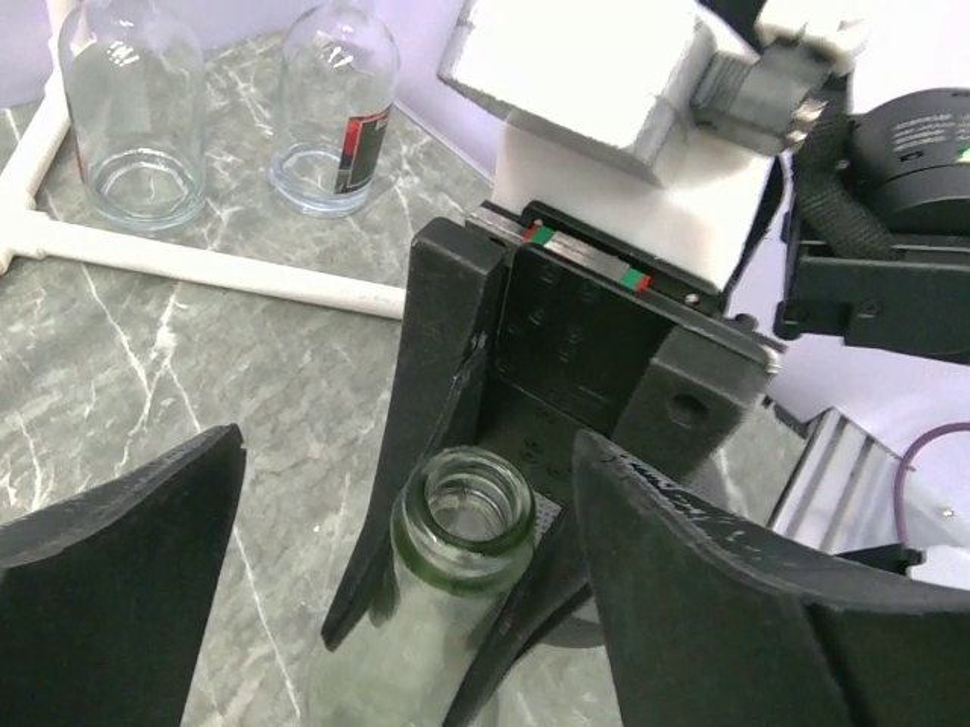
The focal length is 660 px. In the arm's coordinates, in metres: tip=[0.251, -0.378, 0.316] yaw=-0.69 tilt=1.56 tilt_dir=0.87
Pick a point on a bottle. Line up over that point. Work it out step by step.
Bottle: at (131, 59)
Where the gripper would land: (378, 502)
Gap right in the picture: about -0.164 m
Gap up in the picture: about 0.340 m
Picture right, in the arm's axes = (cos(yaw), sin(yaw)) = (cos(-0.69), sin(-0.69)) = (0.771, -0.637)
Picture up, in the arm's axes = (-sin(yaw), cos(yaw)) = (0.637, 0.771)
Move = gap right * picture right + gap up * picture up = -0.164 * (0.771, -0.637) + 0.340 * (0.637, 0.771) = (0.090, 0.367) m
Target = tip + move = (0.251, -0.378) + (0.090, 0.367) = (0.341, -0.011) m
Distance to move = sqrt(0.090^2 + 0.367^2) = 0.378 m
Lined up to begin with (within 0.02 m)? 0.378 >= 0.02, so no
